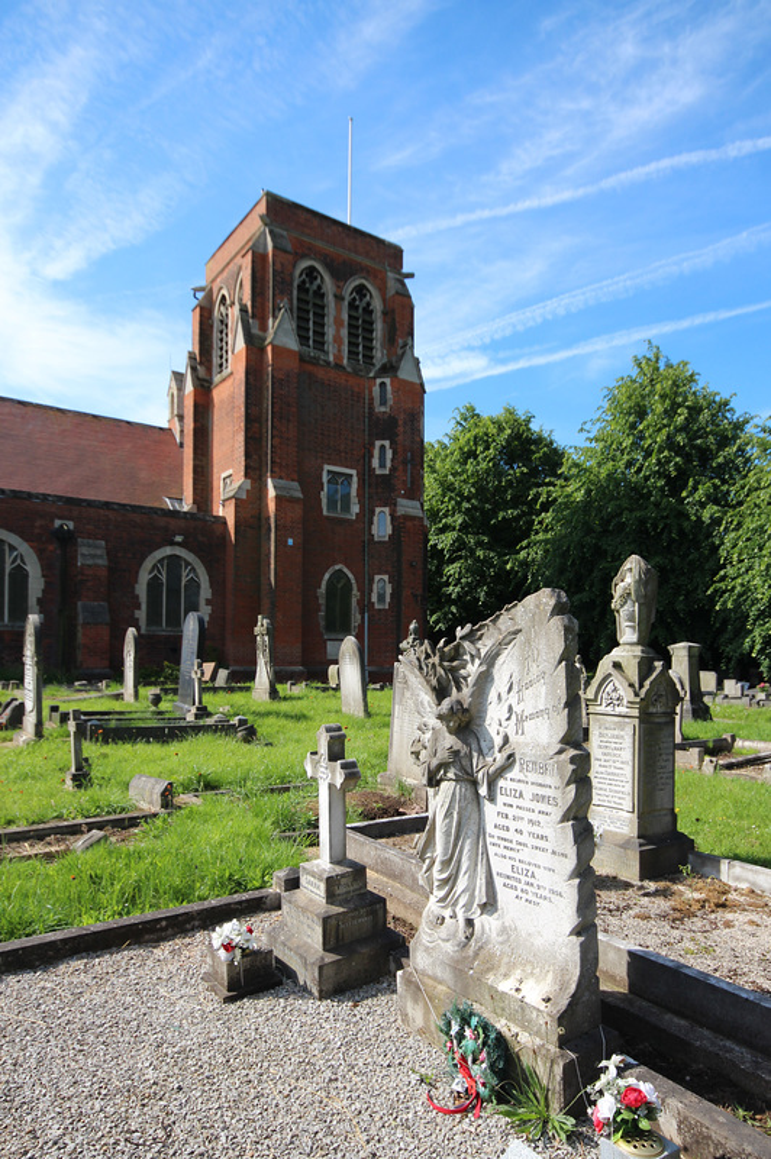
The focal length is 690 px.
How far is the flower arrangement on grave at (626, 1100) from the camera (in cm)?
260.5
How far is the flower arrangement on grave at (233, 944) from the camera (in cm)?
415.6
